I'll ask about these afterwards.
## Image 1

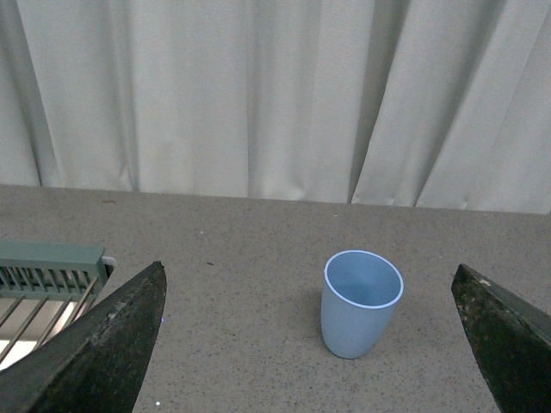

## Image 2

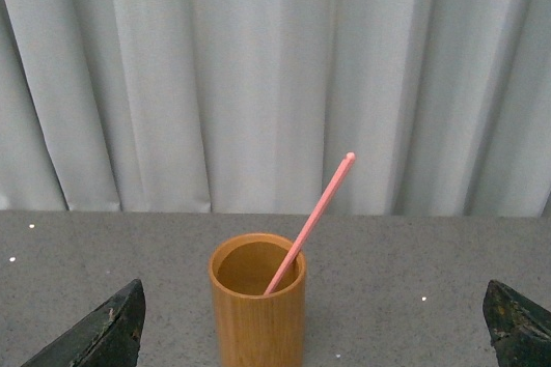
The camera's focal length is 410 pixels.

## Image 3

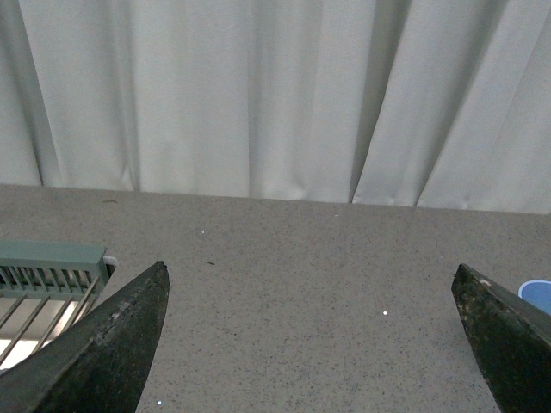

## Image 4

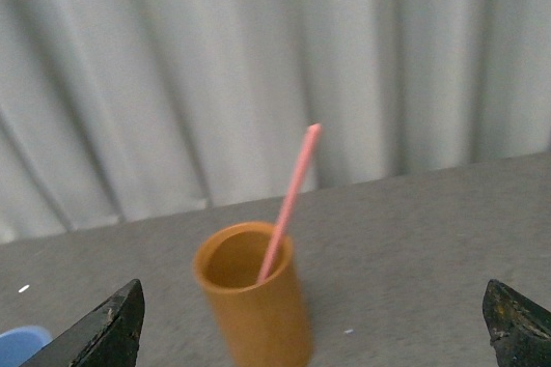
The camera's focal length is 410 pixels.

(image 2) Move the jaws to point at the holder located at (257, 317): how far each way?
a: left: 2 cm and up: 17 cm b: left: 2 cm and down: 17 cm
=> b: left: 2 cm and down: 17 cm
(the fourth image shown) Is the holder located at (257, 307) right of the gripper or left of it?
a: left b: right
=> a: left
